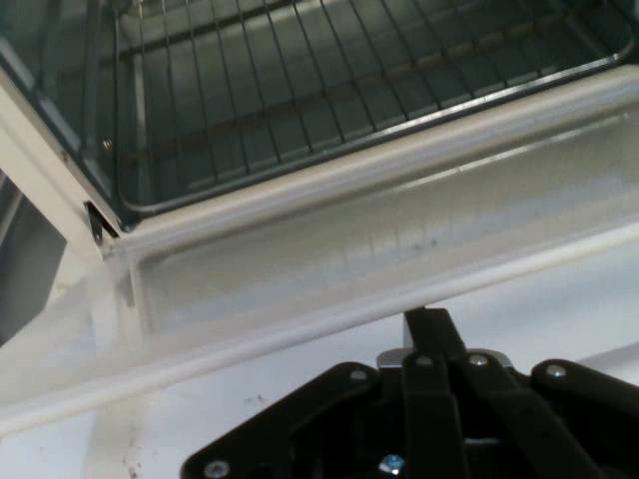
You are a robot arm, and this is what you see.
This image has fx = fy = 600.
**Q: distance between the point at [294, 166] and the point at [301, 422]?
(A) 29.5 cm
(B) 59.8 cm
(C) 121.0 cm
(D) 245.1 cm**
(A) 29.5 cm

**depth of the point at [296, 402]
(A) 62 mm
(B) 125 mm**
(B) 125 mm

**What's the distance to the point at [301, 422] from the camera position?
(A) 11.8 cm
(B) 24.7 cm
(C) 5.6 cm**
(A) 11.8 cm

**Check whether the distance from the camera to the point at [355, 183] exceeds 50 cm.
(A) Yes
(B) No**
(B) No

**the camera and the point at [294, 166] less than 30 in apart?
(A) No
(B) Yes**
(B) Yes

